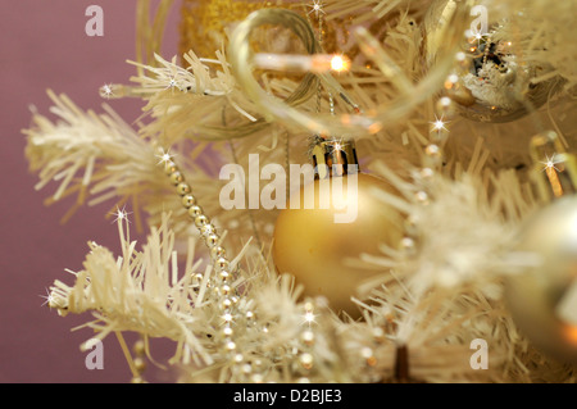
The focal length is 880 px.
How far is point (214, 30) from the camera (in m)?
0.414
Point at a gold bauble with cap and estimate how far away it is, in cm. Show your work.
Location: (335, 230)
Edges: (321, 295), (351, 142)
Span in pixels = sqrt((351 - 321)^2 + (295 - 142)^2) = 156 px
Real span ≈ 6.2 cm
Distance from the camera = focal length * real span / span in pixels = 880 * 6.2 / 156 = 35.0 cm
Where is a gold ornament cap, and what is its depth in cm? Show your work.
Location: (334, 158)
Edges: (313, 158), (357, 158)
Span in pixels = 357 - 313 = 44 px
Real span ≈ 1.8 cm
Distance from the camera = focal length * real span / span in pixels = 880 * 1.8 / 44 = 36.0 cm
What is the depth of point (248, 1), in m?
0.411
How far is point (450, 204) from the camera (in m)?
0.262
